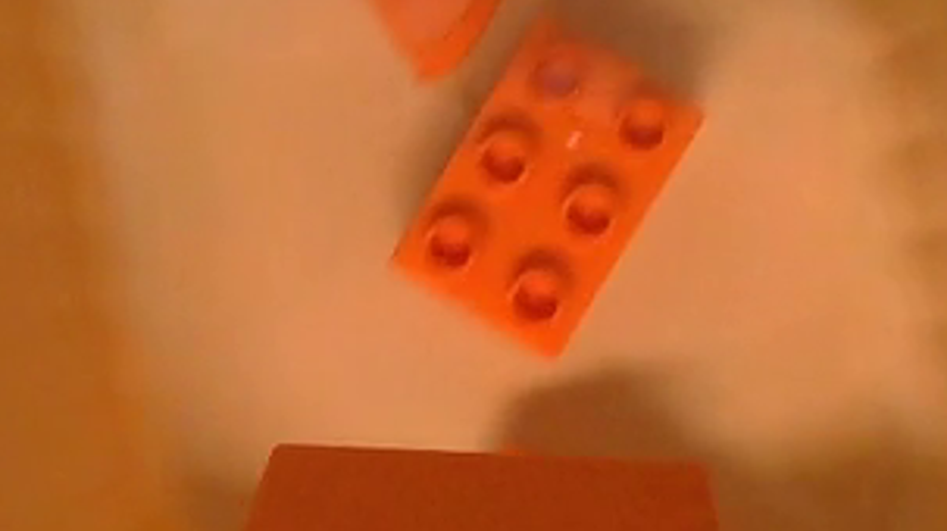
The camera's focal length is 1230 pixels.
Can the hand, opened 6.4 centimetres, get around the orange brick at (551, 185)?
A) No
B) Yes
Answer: B) Yes
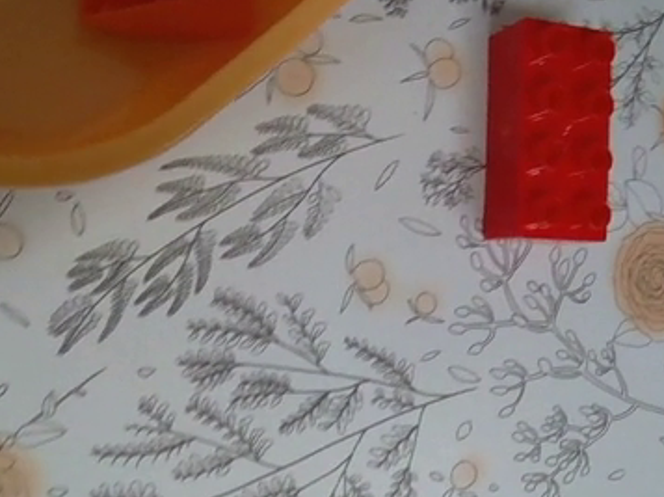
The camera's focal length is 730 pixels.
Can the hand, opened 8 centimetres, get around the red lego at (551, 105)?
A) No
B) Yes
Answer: B) Yes
